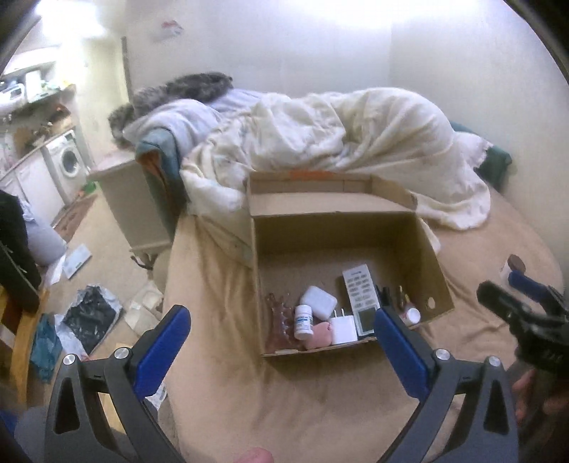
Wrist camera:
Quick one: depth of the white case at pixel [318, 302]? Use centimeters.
32.2 cm.
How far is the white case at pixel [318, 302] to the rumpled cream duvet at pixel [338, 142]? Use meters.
0.410 m.
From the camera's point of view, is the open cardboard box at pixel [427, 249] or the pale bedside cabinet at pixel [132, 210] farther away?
The pale bedside cabinet.
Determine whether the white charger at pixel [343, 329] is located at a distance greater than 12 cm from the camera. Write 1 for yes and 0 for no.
1
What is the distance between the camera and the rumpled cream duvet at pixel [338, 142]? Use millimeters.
517 mm.
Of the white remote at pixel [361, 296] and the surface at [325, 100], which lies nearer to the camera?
The white remote at pixel [361, 296].
